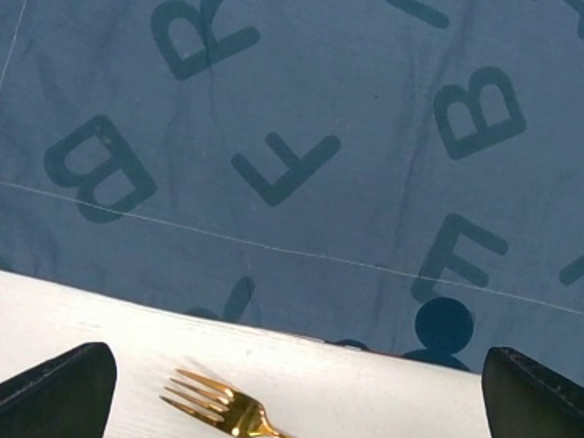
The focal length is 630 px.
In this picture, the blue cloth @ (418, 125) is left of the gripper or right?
right
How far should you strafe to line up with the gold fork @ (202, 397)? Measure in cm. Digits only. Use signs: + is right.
-6.1
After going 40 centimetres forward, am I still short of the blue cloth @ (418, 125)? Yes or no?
No.
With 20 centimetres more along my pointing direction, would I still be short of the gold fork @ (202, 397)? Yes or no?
No.
